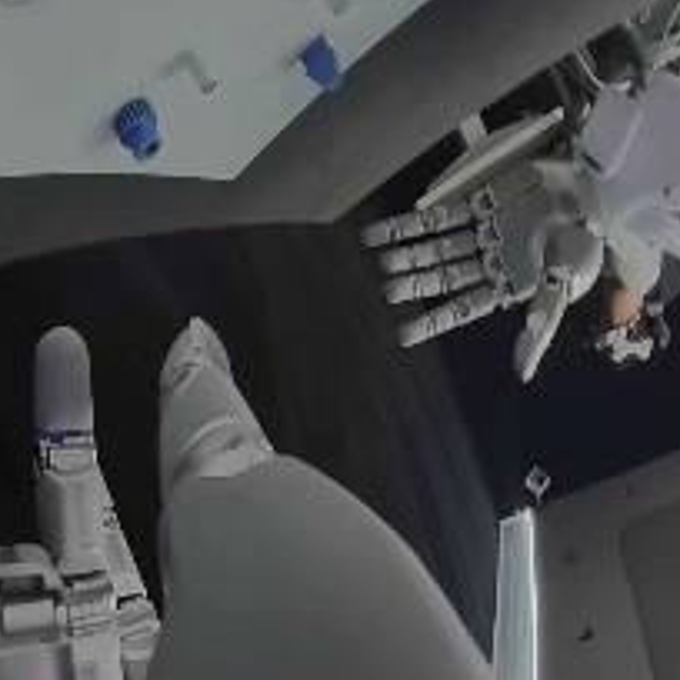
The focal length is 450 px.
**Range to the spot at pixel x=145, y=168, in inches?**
10.7 in

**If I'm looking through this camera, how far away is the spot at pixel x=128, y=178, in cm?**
27.6 cm

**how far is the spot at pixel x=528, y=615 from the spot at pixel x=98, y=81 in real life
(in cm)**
273.1 cm

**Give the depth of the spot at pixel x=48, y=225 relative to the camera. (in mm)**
242 mm

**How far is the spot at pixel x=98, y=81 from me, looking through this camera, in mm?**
180 mm

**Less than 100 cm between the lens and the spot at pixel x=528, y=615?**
no

